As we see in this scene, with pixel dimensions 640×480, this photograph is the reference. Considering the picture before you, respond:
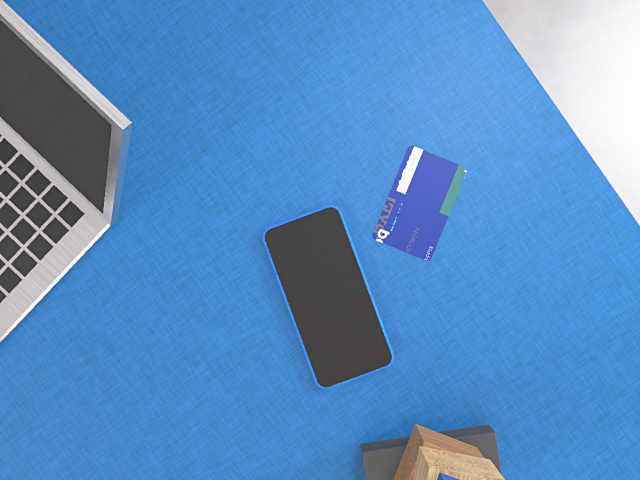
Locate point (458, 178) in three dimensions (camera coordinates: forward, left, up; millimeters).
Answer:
(657, -118, 52)

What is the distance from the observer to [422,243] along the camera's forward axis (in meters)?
0.658

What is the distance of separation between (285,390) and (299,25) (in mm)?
311

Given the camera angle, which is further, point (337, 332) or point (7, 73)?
point (337, 332)

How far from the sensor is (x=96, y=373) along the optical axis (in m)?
0.660

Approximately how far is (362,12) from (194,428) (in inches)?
15.04

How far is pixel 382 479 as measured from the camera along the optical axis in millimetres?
634

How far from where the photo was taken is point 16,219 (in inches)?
25.43

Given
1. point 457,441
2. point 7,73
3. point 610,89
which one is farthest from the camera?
point 610,89

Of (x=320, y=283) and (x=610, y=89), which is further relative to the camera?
(x=610, y=89)

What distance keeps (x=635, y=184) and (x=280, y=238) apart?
1006 mm

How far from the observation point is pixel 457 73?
657 millimetres

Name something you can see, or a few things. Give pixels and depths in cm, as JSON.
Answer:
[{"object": "phone", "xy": [328, 297], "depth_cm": 65.1}]

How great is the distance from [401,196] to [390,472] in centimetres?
22.9

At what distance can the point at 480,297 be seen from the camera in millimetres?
659

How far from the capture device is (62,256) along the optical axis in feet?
2.122

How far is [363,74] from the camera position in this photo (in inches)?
25.86

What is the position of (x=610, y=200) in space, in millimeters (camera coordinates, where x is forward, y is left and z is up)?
(658, -247, 34)
